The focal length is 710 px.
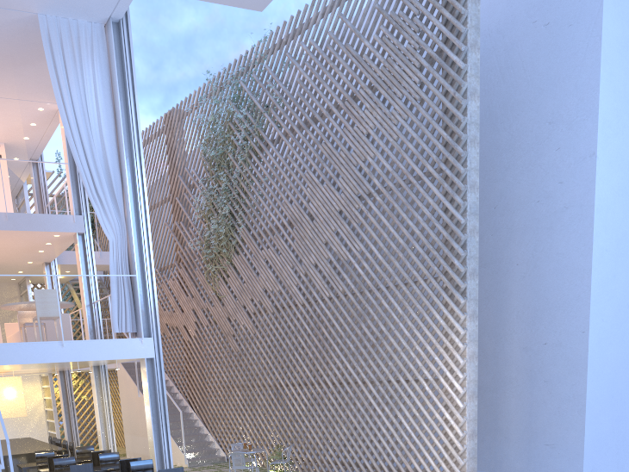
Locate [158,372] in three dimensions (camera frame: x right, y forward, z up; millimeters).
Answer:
(-1314, 6074, -1066)

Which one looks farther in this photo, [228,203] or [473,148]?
[228,203]

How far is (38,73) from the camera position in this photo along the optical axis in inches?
287

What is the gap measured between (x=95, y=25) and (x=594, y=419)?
499 centimetres

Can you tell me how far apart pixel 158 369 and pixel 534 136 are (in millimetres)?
3592

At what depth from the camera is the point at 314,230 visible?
23.8 ft

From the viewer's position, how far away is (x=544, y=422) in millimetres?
6126

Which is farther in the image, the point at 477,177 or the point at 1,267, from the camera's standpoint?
the point at 1,267

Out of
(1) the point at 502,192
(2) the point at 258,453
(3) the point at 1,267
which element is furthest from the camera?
(3) the point at 1,267

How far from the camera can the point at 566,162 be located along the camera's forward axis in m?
6.35

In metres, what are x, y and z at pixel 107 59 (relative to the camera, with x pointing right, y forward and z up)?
(-1.63, 6.51, 1.26)

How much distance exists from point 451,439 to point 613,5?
128 inches

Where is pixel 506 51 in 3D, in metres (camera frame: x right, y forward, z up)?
(1.56, 7.07, 1.36)

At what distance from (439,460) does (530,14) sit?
3546 millimetres

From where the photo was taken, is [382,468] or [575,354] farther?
[382,468]

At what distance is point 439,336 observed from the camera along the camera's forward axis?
19.2 ft

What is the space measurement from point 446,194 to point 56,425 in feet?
22.6

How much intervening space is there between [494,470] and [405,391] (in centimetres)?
130

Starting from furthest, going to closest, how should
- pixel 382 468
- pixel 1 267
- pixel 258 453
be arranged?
pixel 1 267
pixel 258 453
pixel 382 468

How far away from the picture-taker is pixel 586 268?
602cm

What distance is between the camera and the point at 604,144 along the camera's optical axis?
6.16m

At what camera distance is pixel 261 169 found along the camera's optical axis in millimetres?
8006

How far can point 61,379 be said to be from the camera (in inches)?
364
